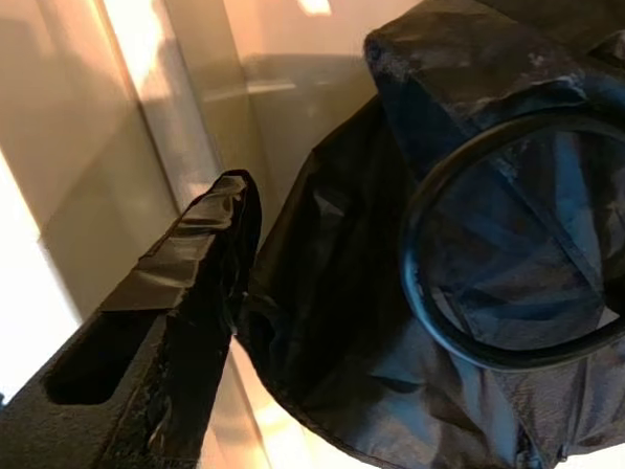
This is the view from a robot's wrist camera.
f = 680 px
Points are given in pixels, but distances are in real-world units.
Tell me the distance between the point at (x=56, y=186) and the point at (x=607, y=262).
roughly 118 millimeters
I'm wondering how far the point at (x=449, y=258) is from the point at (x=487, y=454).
roughly 68 millimeters
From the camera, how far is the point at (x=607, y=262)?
roughly 155 millimeters
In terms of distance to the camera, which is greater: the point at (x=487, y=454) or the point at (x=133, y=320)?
the point at (x=487, y=454)
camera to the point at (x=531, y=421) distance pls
roughly 179 millimeters
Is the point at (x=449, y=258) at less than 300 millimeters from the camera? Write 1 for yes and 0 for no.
1
